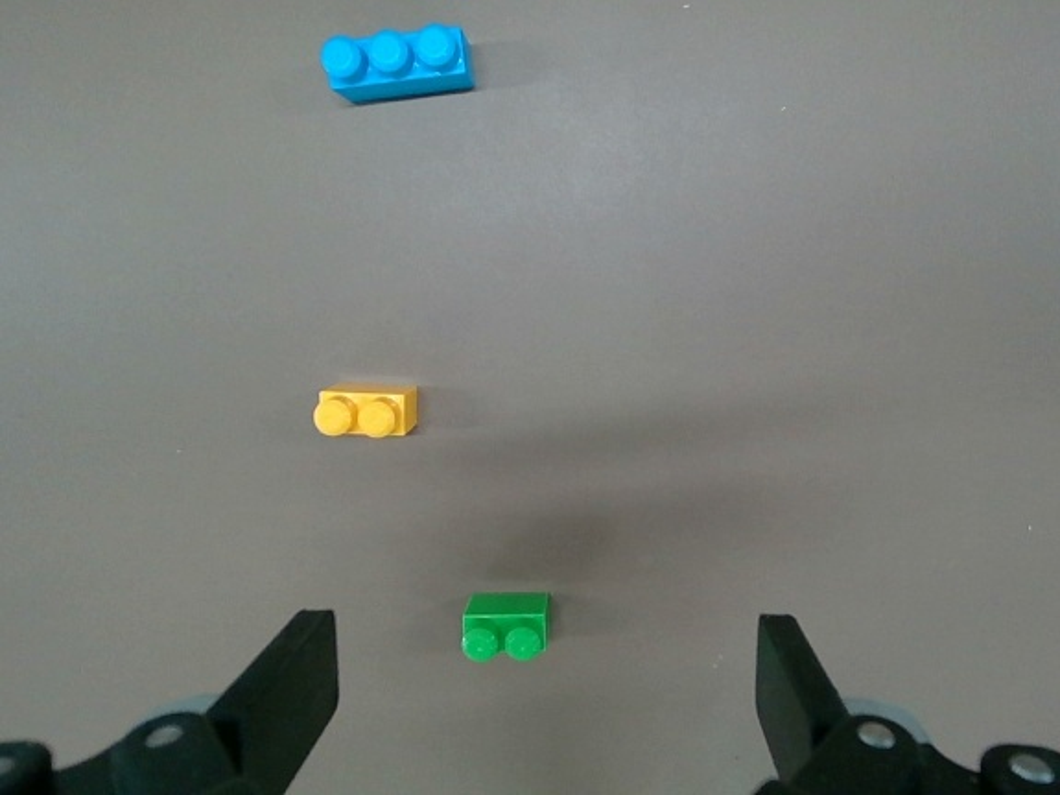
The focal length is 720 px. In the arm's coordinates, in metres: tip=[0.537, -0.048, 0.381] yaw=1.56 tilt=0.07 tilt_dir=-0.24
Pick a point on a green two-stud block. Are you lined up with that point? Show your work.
Green two-stud block: pixel (502, 620)
Where the gripper would land: (590, 363)
Error right in the picture: about -0.068 m
Error up in the picture: about -0.188 m
Picture right, in the arm's axes = (cos(yaw), sin(yaw)) = (cos(1.56), sin(1.56)) = (0.011, 1.000)
Picture up, in the arm's axes = (-sin(yaw), cos(yaw)) = (-1.000, 0.011)
Move = error right * picture right + error up * picture up = -0.068 * (0.011, 1.000) + (-0.188) * (-1.000, 0.011) = (0.187, -0.070) m
New position = tip + move = (0.537, -0.048) + (0.187, -0.070) = (0.724, -0.118) m
Distance to move = sqrt(0.187^2 + (-0.070)^2) = 0.200 m
Lined up (within 0.02 m)? 0.200 >= 0.02, so no
